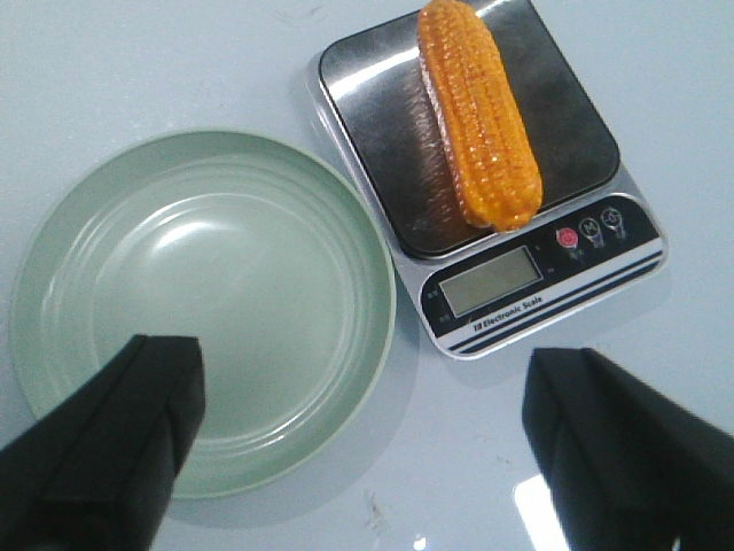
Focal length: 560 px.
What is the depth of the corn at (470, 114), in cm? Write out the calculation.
True size ≈ 3.8 cm
Opposite edges: (439, 124), (515, 102)
Size in pixels = √((515 - 439)² + (124 - 102)²) = 79 px
Depth = focal length × true size / size in pixels = 560 × 3.8 / 79 = 26.9 cm
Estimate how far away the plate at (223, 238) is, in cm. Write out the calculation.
True size ≈ 19.2 cm
Opposite edges: (52, 213), (365, 397)
Size in pixels = √((365 - 52)² + (397 - 213)²) = 363 px
Depth = focal length × true size / size in pixels = 560 × 19.2 / 363 = 29.6 cm
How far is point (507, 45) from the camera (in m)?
0.327
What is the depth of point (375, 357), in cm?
28.7
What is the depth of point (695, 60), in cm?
37.3
